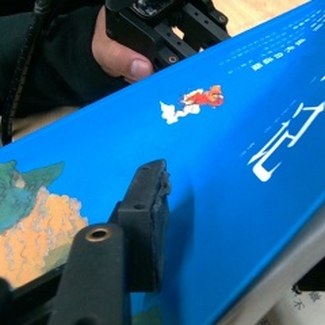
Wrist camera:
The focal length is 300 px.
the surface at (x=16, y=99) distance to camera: 13.1 inches
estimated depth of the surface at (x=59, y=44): 10.9 inches
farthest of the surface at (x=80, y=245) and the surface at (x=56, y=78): the surface at (x=56, y=78)
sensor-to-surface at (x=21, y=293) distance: 2.6 inches
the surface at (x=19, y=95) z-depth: 13.0 inches
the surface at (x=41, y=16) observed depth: 10.5 inches
